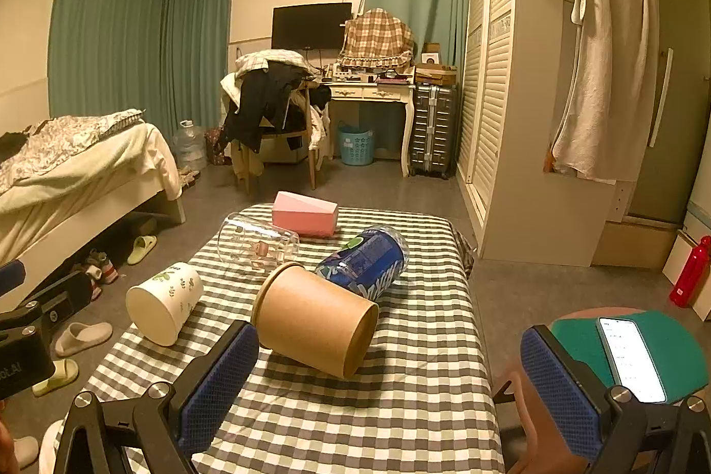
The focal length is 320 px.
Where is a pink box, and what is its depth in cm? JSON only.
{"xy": [305, 212], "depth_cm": 46.9}
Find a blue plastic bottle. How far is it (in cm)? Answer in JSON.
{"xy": [365, 263], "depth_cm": 32.7}
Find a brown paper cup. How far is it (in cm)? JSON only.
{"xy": [315, 320], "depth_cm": 23.7}
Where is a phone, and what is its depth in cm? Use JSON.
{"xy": [631, 358], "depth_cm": 30.8}
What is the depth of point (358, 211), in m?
0.59
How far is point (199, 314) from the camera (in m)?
0.31
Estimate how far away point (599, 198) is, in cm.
121.8
